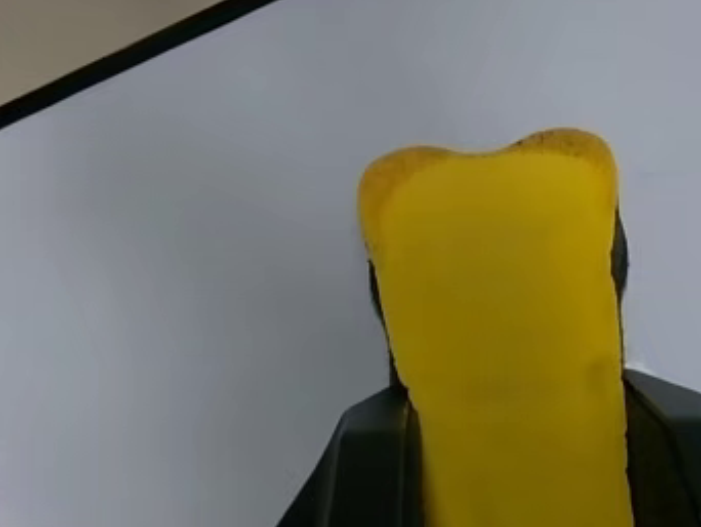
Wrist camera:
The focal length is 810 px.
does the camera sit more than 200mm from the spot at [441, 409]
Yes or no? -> No
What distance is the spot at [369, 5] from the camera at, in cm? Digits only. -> 13.7
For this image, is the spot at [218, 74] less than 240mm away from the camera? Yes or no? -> Yes
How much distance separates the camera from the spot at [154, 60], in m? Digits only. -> 0.140
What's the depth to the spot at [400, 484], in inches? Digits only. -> 3.0
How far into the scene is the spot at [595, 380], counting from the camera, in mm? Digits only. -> 86
